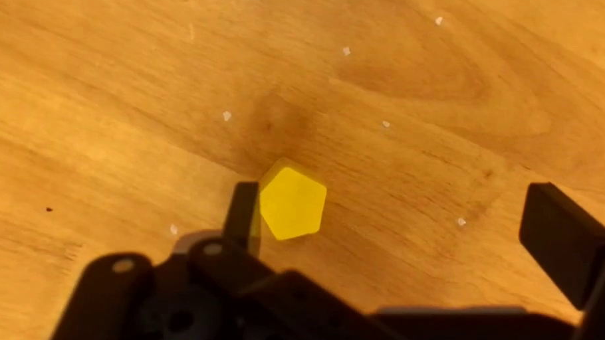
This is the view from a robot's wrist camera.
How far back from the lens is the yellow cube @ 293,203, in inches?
10 in
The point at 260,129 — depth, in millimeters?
297 mm
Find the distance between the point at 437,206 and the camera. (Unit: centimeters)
31 cm
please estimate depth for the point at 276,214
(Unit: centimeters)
27 cm
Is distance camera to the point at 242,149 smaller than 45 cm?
yep
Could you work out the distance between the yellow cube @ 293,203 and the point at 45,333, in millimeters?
184 mm
